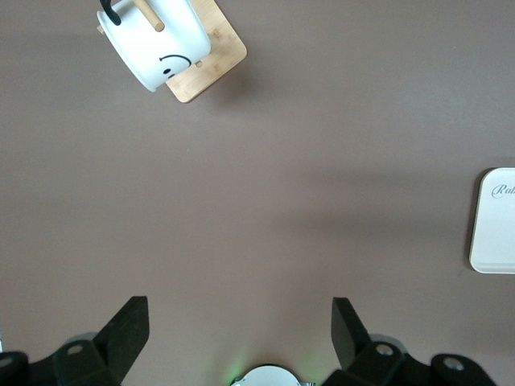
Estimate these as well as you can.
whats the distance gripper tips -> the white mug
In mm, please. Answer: ~275mm
